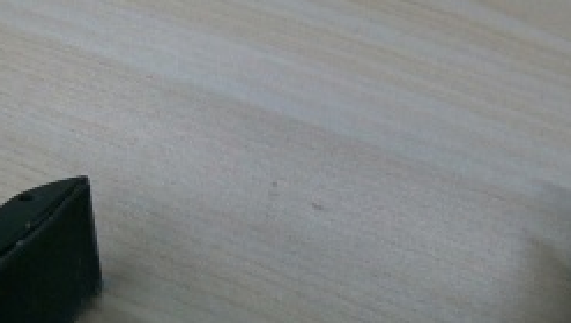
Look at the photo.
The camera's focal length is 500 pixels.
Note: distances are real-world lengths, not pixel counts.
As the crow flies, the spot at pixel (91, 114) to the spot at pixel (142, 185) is 0.023 m.
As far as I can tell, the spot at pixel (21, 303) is 0.065 m from the camera.
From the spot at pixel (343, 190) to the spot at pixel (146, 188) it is 0.043 m.
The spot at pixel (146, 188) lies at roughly 0.110 m from the camera.
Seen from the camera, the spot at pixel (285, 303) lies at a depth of 0.098 m.
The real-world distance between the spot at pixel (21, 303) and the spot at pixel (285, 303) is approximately 0.049 m.
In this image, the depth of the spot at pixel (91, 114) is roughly 0.119 m.
